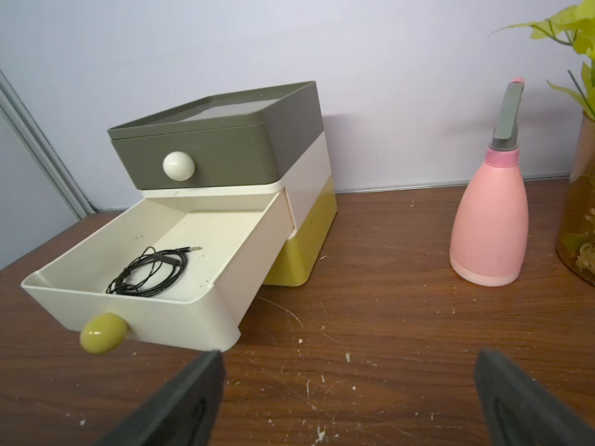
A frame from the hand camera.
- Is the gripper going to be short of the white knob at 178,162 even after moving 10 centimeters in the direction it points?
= Yes
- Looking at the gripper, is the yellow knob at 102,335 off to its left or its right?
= left
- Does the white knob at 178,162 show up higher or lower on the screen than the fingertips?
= Higher
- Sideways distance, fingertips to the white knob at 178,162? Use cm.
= left 17
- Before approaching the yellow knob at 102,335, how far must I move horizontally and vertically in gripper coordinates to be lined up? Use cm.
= left 19 / down 9
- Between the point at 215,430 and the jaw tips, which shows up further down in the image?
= The point at 215,430
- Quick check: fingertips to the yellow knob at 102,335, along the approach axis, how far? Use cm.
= 9
